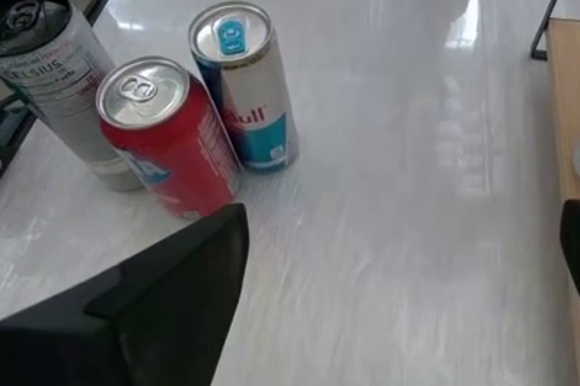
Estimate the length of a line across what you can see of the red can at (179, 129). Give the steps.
True size ≈ 6.1 cm
Edges: (133, 168), (213, 102)
Size in pixels = sqrt((213 - 133)^2 + (168 - 102)^2) = 104 px
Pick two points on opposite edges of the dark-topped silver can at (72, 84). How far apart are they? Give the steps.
True size ≈ 5.6 cm
Edges: (38, 117), (106, 54)
Size in pixels = sqrt((106 - 38)^2 + (117 - 54)^2) = 93 px
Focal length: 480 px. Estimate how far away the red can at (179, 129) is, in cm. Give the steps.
Depth = focal length * true size / size in pixels = 480 * 6.1 / 104 = 28.2 cm
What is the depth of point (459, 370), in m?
0.307
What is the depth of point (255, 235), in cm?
35.7
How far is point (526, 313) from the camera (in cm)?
32.6
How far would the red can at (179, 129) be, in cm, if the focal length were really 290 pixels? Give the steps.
Depth = focal length * true size / size in pixels = 290 * 6.1 / 104 = 17.0 cm
